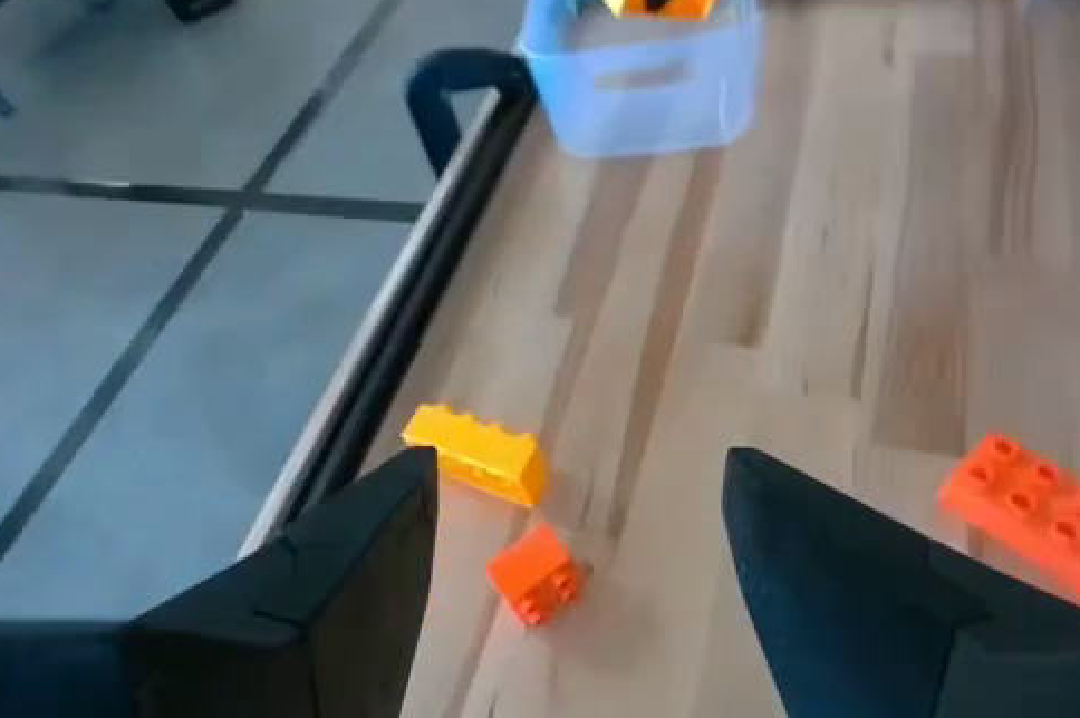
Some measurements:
Teleop here, how wide is the small orange block seen at (534, 576) so I can set the jaws? Round it. Spell it out.
=> three centimetres
Measure longest side of the yellow block seen at (474, 451). Round it. Spell it out.
=> seven centimetres
Depth reading at the yellow block seen at (474, 451)? Round it. Spell it out.
=> thirty-three centimetres
distance camera the small orange block seen at (534, 576)
Round it. Spell it out.
=> twenty-nine centimetres
How far is the black frame rail from where the picture was taken? Round it. Spell it out.
=> thirty-nine centimetres
